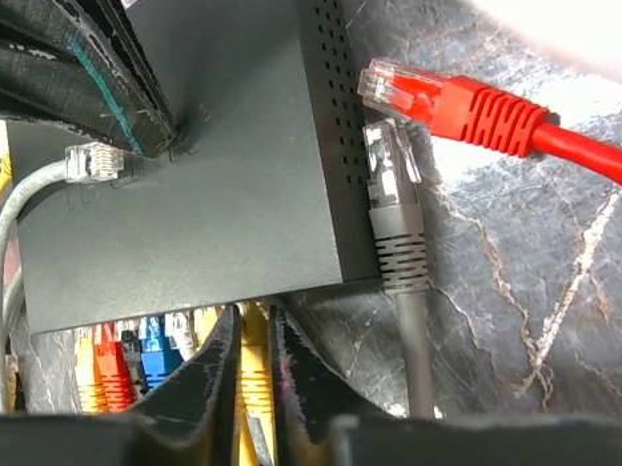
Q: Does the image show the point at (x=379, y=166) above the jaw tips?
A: Yes.
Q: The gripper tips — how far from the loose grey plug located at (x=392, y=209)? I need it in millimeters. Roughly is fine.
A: 49 mm.
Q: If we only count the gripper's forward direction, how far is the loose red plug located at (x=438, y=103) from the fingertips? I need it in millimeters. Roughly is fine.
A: 20 mm.
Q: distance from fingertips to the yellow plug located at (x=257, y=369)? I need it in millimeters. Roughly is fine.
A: 16 mm.
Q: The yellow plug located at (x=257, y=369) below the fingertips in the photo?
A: Yes.
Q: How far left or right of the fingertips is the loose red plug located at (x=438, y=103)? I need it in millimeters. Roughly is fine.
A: 42 mm to the right.
